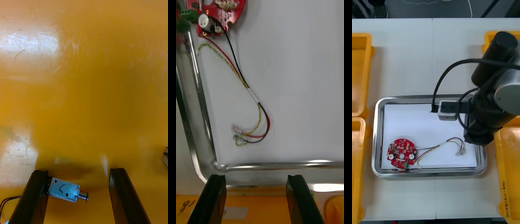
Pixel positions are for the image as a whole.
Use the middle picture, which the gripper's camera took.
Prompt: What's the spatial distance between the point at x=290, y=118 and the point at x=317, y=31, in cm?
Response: 11.2 centimetres

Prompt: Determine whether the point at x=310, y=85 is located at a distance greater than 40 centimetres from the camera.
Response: Nope

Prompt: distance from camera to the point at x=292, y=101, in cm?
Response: 18.5 centimetres

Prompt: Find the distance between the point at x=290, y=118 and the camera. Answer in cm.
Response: 19.0 centimetres

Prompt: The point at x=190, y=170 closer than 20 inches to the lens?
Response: Yep

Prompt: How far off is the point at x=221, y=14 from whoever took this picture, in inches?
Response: 6.7 inches

